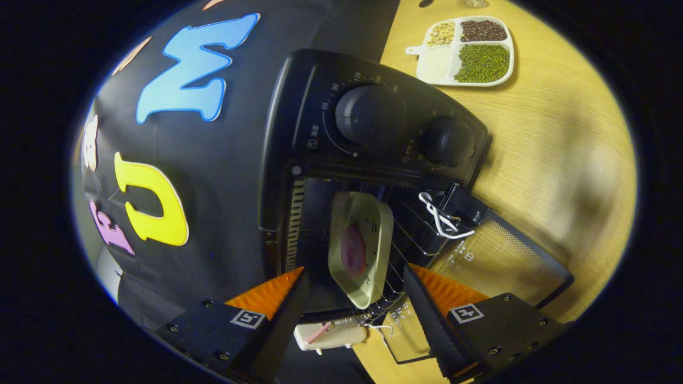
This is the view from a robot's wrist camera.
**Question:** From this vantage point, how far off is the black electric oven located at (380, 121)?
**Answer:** Close to 9.0 centimetres.

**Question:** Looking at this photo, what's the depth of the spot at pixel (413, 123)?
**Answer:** 10.5 centimetres, roughly.

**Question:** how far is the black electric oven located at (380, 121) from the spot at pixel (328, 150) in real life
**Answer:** Close to 3.3 centimetres.

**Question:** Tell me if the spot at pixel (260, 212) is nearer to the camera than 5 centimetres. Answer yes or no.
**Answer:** No.

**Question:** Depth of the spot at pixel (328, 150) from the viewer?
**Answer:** 10.0 centimetres from the camera.

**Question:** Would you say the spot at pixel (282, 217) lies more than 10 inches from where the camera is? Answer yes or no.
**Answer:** No.

